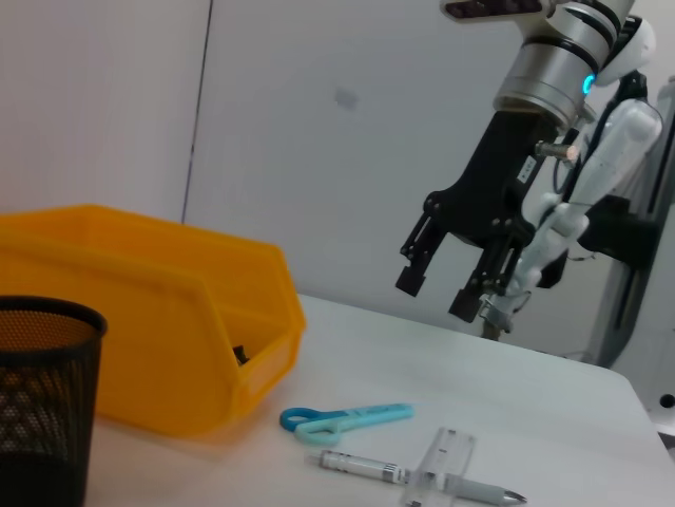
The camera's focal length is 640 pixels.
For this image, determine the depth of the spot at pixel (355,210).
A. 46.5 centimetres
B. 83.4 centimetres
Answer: B. 83.4 centimetres
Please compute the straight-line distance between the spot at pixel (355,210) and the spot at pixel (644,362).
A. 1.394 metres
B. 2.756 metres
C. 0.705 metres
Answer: A. 1.394 metres
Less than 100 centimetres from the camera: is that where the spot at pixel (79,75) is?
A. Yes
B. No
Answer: A. Yes
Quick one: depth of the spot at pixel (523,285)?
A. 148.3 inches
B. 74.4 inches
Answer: B. 74.4 inches
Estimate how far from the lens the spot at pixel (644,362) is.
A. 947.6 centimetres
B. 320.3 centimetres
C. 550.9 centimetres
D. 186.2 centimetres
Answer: D. 186.2 centimetres
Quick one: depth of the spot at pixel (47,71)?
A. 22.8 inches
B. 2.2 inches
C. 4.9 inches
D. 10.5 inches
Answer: A. 22.8 inches
